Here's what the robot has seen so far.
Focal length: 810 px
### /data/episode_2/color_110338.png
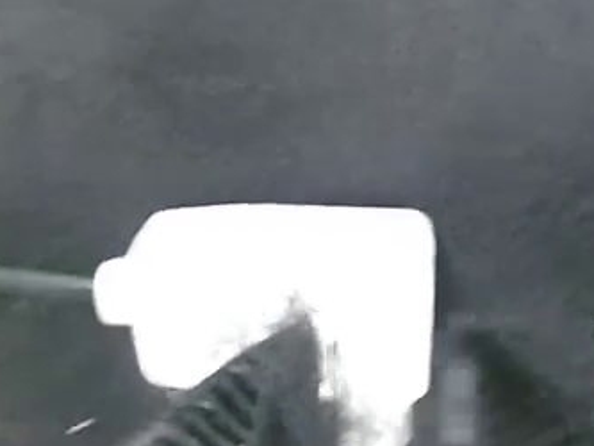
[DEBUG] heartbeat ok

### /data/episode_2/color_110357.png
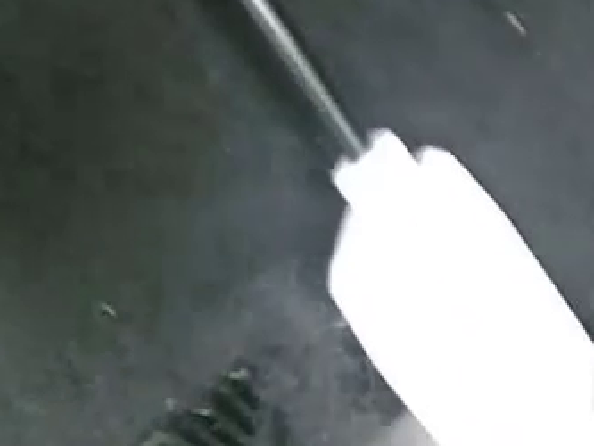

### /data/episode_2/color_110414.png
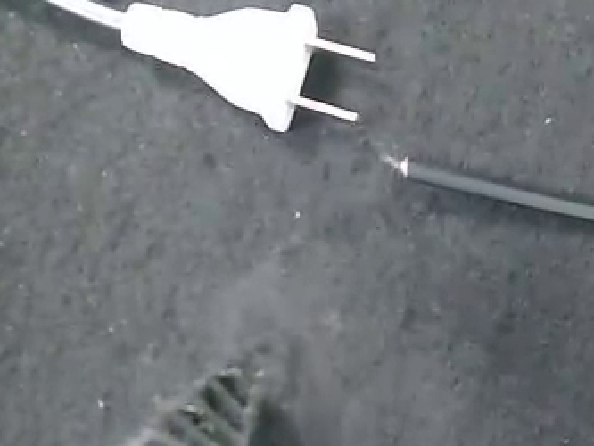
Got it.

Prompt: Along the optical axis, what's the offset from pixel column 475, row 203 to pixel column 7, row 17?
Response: 2.6cm

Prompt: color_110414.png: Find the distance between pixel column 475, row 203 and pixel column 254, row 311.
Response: 5.1cm

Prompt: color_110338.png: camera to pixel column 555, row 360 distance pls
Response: 14.7cm

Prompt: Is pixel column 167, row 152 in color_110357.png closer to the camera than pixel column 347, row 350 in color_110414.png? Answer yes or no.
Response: Yes

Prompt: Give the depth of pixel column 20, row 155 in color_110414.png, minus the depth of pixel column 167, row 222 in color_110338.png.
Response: 3.8cm

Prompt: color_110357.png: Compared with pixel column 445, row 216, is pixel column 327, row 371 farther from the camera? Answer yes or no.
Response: Yes

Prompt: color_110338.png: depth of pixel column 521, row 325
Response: 14.5cm

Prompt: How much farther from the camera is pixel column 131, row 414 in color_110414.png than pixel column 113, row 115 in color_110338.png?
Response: 3.2cm

